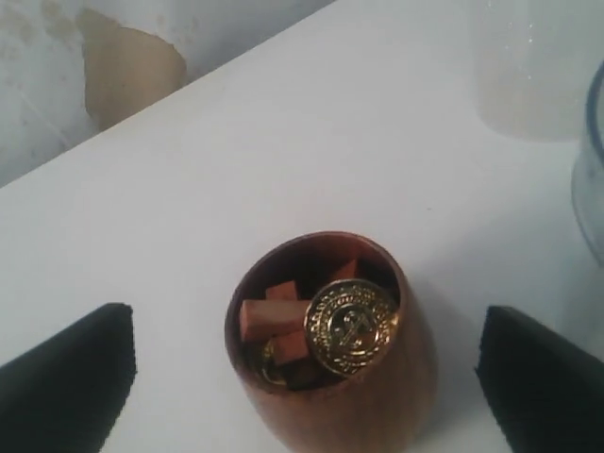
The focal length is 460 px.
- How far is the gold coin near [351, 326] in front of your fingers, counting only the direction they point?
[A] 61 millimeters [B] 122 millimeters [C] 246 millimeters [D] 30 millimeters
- D
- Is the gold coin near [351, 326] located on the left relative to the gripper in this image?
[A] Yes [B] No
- B
